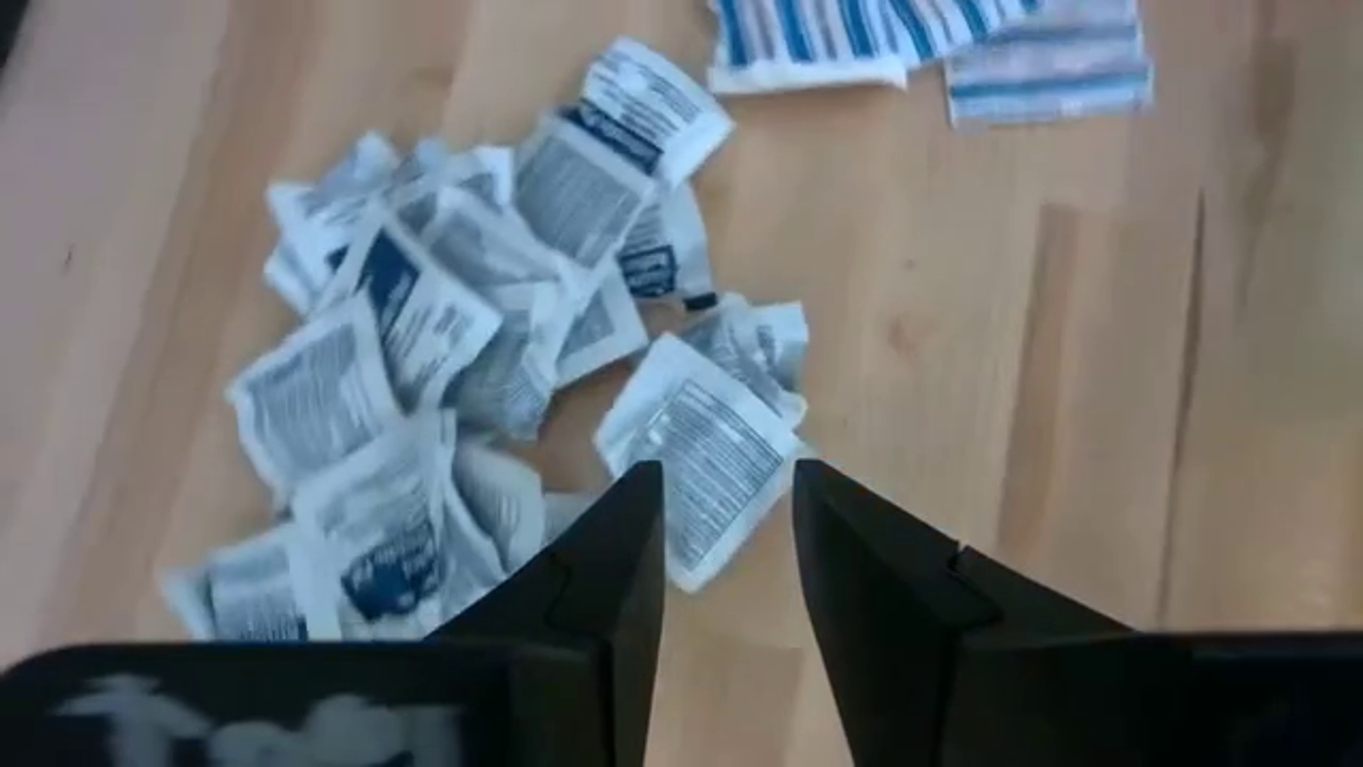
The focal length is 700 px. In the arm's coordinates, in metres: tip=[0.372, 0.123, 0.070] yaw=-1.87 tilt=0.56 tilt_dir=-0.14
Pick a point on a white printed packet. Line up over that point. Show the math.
White printed packet: pixel (688, 418)
Going straight down, the gripper lands at: (746, 508)
Offset right in the picture ≈ -0.014 m
Offset up in the picture ≈ 0.021 m
Picture right, in the arm's axes = (cos(yaw), sin(yaw)) = (cos(-1.87), sin(-1.87)) = (-0.295, -0.956)
Picture up, in the arm's axes = (-sin(yaw), cos(yaw)) = (0.956, -0.295)
Move = offset right · picture right + offset up · picture up = -0.014 · (-0.295, -0.956) + 0.021 · (0.956, -0.295) = (0.024, 0.007) m
Target = tip + move = (0.372, 0.123) + (0.024, 0.007) = (0.396, 0.130) m
Length of the move = √(0.024² + 0.007²) = 0.025 m
Lined up before moving (within 0.02 m)? 0.025 ≥ 0.02, so no
